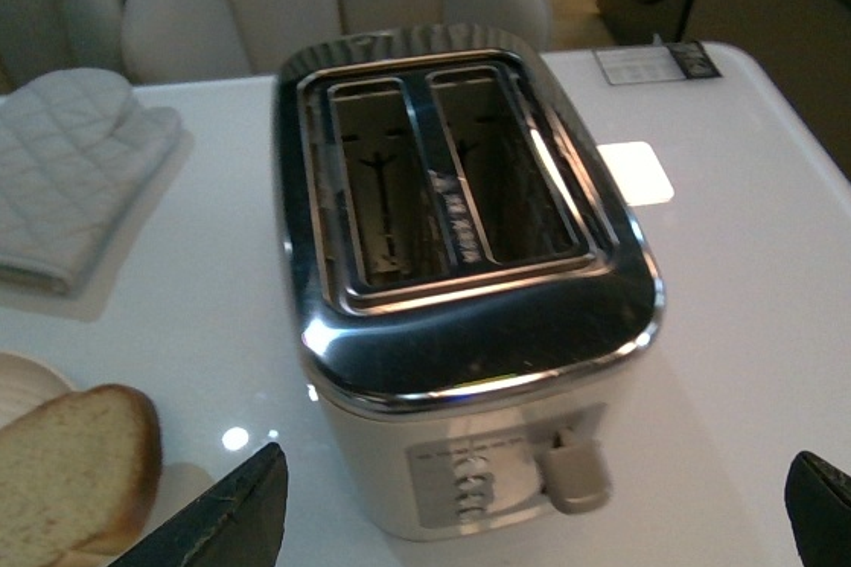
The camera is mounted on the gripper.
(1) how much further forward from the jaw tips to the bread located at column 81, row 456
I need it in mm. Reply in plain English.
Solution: About 174 mm.
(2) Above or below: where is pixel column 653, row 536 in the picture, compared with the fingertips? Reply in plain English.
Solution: Pixel column 653, row 536 appears below the fingertips in the picture.
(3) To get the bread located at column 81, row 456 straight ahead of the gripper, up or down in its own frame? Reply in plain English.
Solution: In the tool frame, pointing straight at the bread located at column 81, row 456 requires the gripper to move down.
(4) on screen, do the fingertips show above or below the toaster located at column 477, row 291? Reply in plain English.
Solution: The fingertips appear below the toaster located at column 477, row 291 in the photo.
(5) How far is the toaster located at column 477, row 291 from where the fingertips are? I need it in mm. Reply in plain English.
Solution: Close to 142 mm.
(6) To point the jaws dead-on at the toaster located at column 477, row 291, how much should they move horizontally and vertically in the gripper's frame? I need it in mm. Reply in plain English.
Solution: The gripper should go 12 mm to the left and 35 mm down.
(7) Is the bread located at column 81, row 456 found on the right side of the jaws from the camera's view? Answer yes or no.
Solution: No.
